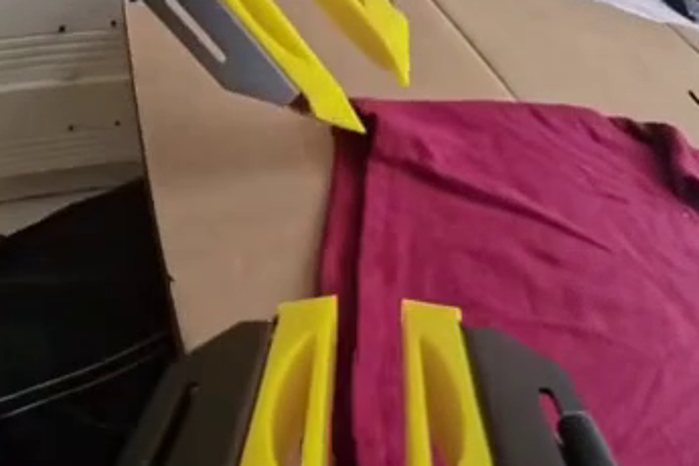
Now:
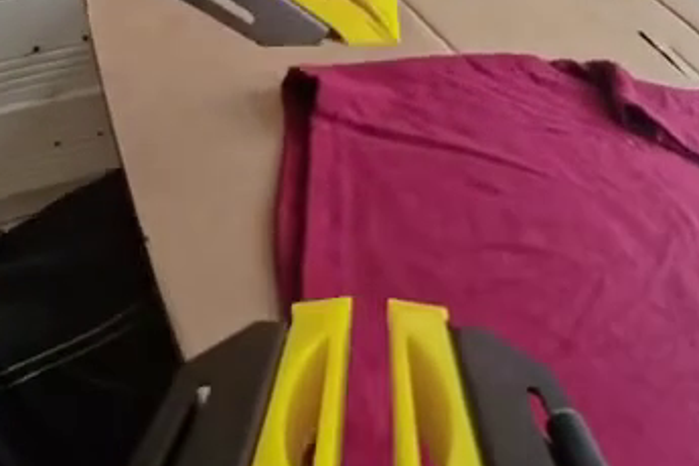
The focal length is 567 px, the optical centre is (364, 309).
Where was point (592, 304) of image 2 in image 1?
[647, 400]
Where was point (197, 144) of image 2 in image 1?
[235, 170]
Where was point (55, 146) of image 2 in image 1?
[69, 130]
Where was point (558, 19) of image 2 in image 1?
[610, 67]
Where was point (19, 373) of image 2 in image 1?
[7, 406]
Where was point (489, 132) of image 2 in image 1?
[550, 193]
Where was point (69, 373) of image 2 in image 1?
[65, 416]
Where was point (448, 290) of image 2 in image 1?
hidden
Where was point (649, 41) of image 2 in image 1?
[697, 101]
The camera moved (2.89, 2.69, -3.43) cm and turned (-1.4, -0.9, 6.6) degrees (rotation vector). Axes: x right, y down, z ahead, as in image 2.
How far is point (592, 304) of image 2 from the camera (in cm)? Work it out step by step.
Match in image 1: (647, 400)
Lens distortion: too large to triangulate
Estimated depth ~ 31.6 cm
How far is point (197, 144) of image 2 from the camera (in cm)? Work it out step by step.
Match in image 1: (235, 170)
Lens distortion: too large to triangulate
Estimated depth ~ 33.5 cm
